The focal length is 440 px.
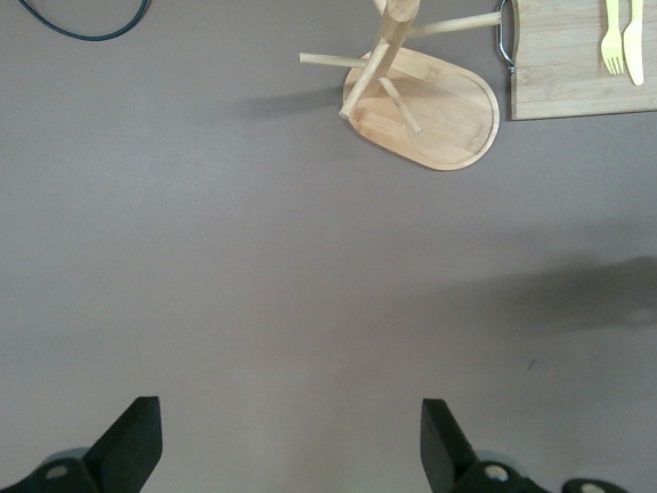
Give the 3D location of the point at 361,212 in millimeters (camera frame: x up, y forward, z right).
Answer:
(48, 637, 46)

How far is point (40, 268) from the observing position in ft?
2.124

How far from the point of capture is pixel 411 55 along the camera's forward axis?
59.8 cm

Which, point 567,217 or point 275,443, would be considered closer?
point 567,217

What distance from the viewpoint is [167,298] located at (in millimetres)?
653

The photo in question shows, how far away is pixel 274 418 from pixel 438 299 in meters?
0.311

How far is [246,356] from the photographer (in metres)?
0.665

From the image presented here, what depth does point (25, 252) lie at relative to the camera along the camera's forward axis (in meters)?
0.644

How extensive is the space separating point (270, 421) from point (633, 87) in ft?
2.290

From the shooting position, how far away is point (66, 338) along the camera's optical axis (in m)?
0.662

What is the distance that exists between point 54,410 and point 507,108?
81.7 cm

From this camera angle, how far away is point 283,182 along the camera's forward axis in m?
0.631

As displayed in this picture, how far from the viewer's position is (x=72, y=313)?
65.6 centimetres

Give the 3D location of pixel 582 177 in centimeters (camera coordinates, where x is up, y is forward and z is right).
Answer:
(9.7, 63.0, 35.8)

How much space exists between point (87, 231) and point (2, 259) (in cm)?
13.9

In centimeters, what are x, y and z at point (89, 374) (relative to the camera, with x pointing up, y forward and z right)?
(-20.0, 66.9, -37.2)

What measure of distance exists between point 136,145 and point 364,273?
0.375 m

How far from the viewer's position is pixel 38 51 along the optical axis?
60.8 centimetres

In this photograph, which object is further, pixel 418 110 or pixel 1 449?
pixel 1 449

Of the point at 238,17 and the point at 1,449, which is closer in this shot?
the point at 238,17

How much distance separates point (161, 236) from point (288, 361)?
264 mm
